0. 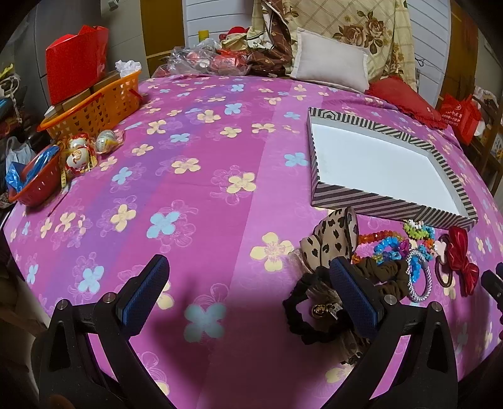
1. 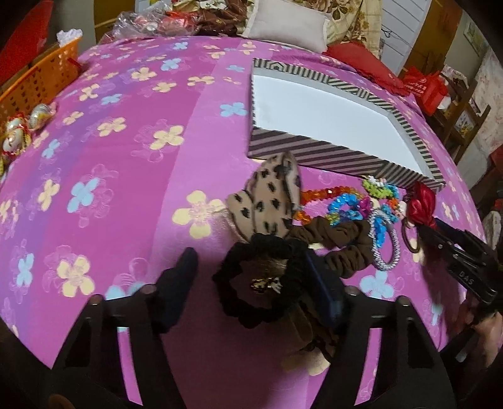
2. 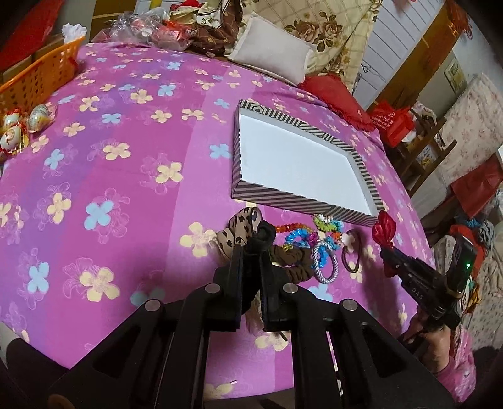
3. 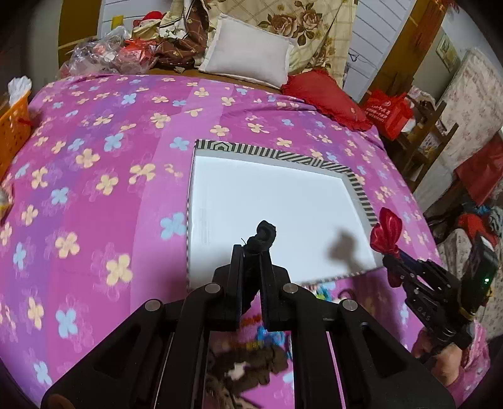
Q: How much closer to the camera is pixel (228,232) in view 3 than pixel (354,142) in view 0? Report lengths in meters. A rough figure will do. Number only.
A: 0.06
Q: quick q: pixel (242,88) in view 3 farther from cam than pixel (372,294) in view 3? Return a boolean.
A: True
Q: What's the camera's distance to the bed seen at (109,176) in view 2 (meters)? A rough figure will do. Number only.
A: 0.20
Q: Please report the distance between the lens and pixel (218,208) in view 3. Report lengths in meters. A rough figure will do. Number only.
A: 0.27
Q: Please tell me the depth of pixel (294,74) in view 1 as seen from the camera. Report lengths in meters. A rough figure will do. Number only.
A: 0.29
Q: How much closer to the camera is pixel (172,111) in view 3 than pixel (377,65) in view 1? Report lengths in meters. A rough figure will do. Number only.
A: 0.14
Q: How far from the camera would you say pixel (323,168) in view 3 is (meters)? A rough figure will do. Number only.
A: 0.38
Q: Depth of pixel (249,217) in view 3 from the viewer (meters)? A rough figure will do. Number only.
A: 0.28
